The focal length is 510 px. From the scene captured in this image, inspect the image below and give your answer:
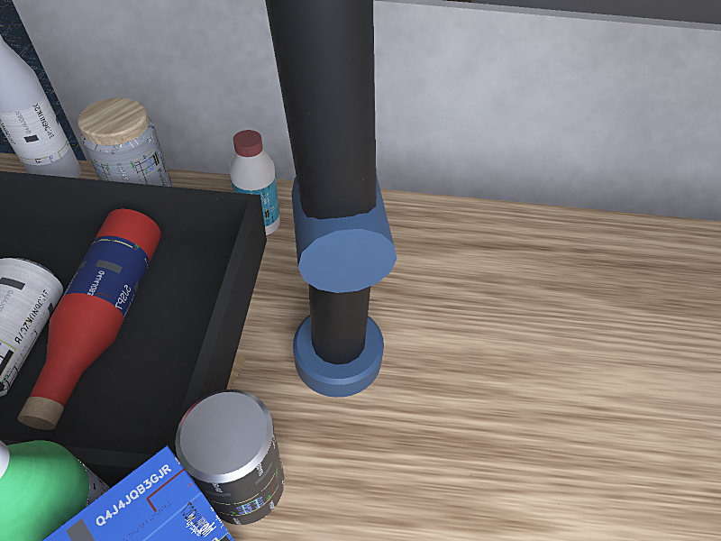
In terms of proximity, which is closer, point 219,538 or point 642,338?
point 219,538

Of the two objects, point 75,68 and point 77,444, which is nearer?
point 77,444

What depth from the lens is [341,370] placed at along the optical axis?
1.574 feet

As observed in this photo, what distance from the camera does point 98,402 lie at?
18.99 inches

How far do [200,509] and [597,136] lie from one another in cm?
82.8

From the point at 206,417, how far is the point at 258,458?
0.156ft

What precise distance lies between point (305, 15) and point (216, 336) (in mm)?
298

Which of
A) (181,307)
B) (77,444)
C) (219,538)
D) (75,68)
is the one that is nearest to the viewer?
(219,538)

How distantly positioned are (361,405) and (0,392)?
328 millimetres

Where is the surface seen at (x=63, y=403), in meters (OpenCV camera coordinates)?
(-0.261, 0.117, 0.450)

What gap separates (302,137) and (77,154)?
2.154 metres

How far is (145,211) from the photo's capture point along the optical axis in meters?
0.586

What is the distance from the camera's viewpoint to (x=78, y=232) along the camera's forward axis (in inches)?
24.19

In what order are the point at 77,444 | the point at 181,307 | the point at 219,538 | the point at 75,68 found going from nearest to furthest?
the point at 219,538 < the point at 77,444 < the point at 181,307 < the point at 75,68

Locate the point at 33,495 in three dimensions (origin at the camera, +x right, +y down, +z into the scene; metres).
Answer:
(-0.181, 0.125, 0.284)

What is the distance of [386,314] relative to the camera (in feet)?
1.850

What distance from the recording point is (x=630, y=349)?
1.804 ft

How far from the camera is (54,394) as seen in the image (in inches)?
17.44

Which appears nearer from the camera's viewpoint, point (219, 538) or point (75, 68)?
point (219, 538)

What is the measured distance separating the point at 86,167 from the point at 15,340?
0.307 meters

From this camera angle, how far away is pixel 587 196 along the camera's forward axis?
3.130 ft

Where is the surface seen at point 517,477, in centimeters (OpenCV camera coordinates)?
(14.1, 18.6, 46.0)

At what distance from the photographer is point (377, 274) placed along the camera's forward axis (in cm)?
36.5
